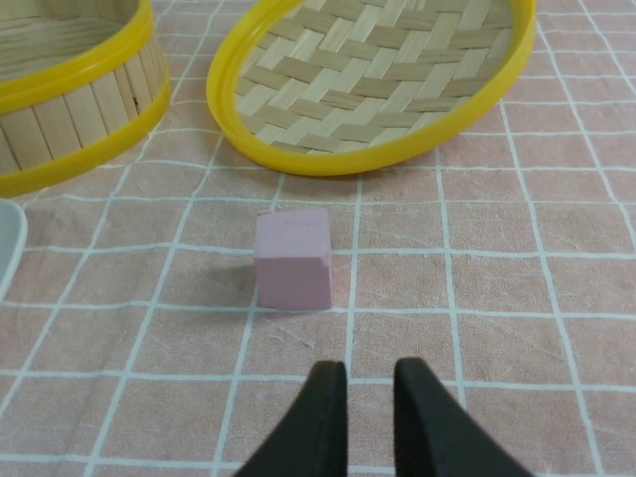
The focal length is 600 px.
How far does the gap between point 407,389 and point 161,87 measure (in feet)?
1.257

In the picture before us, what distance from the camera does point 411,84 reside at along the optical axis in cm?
39.3

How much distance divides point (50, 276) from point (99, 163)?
9.9 cm

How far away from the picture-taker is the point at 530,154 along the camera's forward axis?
371 millimetres

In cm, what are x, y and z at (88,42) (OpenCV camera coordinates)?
(-17.6, -15.1, 47.6)

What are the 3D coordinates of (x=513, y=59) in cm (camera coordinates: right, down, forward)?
(11.2, -10.2, 34.1)

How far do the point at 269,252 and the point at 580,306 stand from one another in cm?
14.6

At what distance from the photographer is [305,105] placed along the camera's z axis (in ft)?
1.370

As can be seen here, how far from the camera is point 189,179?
1.228ft

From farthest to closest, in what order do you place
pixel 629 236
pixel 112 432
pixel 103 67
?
pixel 103 67 → pixel 629 236 → pixel 112 432

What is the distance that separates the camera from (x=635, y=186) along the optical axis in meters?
0.341

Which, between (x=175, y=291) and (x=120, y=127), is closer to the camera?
(x=175, y=291)

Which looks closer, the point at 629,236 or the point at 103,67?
the point at 629,236

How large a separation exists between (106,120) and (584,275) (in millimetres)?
294

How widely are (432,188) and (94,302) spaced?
194 mm

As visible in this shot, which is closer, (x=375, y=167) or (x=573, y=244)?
(x=573, y=244)

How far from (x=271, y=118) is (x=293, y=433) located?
1.134 feet

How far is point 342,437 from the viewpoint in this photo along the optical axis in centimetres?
9.8

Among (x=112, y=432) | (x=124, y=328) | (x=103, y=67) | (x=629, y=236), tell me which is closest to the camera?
(x=112, y=432)

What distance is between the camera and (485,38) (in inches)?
15.02

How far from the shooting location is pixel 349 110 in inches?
15.79

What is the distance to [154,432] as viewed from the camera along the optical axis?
245 mm

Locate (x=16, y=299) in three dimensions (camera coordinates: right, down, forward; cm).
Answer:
(-15.0, 3.1, 30.7)
